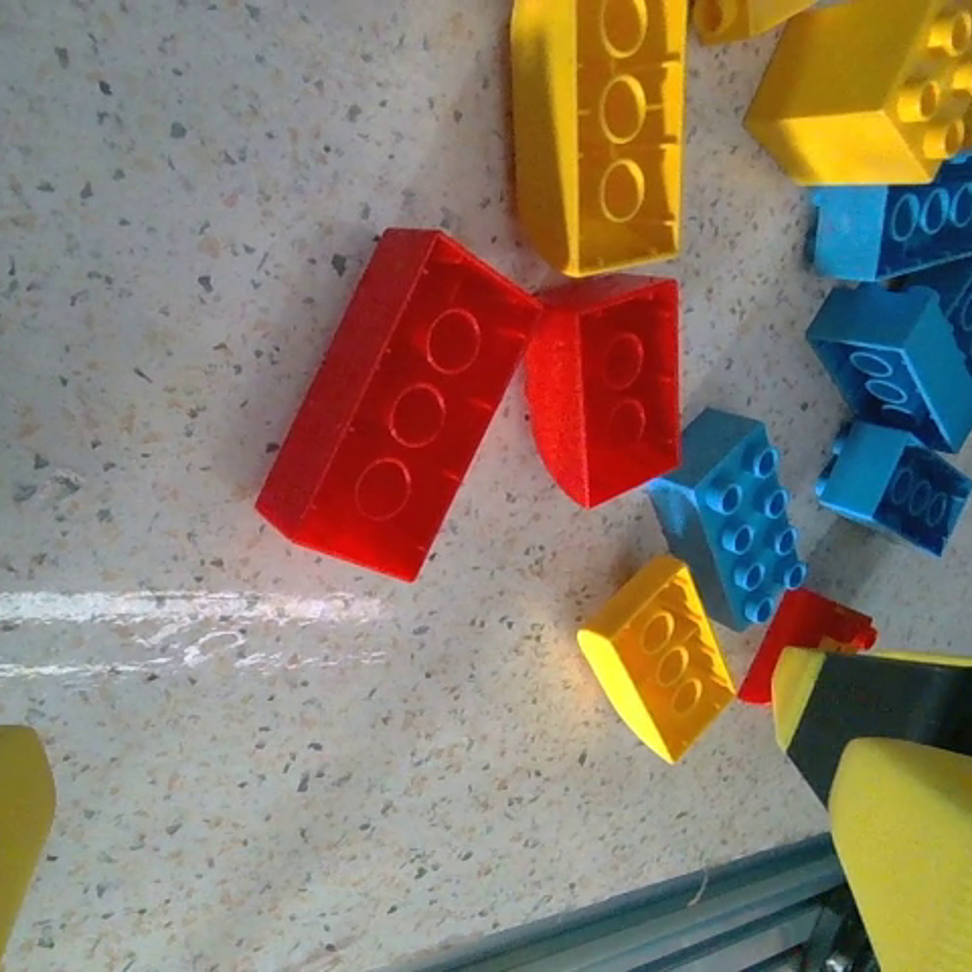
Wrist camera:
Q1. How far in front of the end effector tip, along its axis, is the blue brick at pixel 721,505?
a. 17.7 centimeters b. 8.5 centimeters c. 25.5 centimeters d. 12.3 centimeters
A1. d.

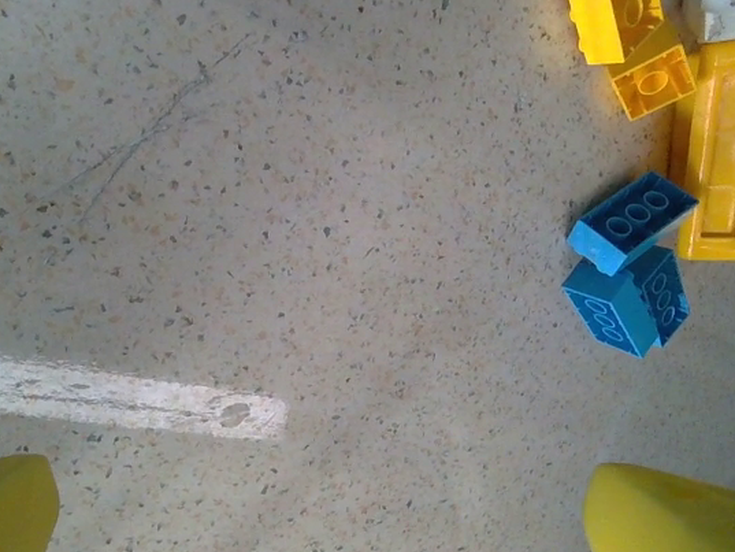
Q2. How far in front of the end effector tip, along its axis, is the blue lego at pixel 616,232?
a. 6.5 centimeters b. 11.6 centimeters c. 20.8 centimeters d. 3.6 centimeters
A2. c.

